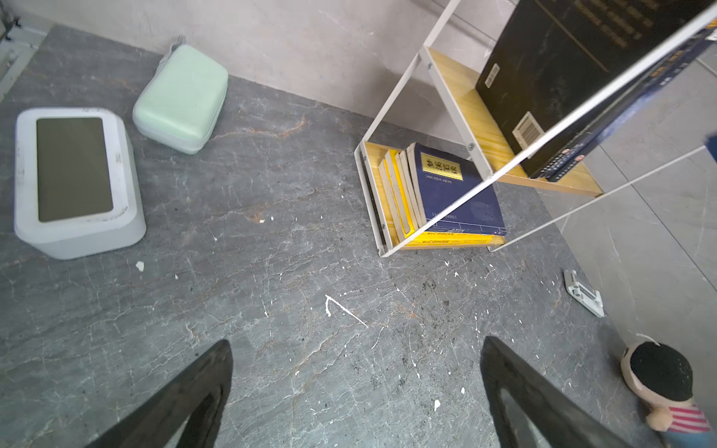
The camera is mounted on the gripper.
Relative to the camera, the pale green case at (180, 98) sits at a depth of 13 inches.
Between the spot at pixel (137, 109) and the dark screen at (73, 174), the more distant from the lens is the spot at pixel (137, 109).
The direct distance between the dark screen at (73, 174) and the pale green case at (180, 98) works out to 6 inches.
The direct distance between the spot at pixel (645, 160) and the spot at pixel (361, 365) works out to 34 inches.
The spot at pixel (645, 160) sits 26 inches from the camera.
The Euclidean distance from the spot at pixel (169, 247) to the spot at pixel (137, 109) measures 6 inches.
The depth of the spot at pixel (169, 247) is 11 inches.
